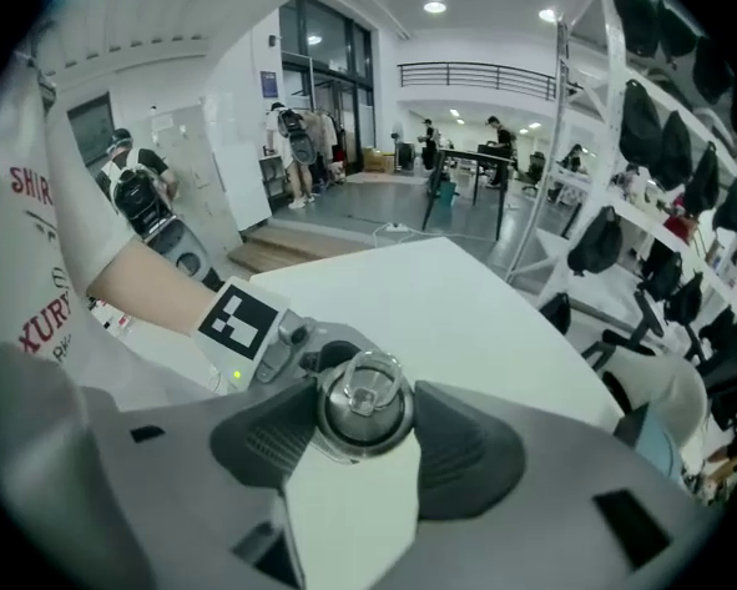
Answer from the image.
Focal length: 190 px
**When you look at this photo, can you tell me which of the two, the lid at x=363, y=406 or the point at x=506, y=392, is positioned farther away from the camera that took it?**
The point at x=506, y=392

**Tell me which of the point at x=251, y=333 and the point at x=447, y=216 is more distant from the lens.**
The point at x=447, y=216

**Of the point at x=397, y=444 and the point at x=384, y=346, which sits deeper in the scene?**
The point at x=384, y=346

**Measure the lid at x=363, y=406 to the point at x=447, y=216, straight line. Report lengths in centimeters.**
230.9 cm

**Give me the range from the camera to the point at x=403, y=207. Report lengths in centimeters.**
214.5 cm

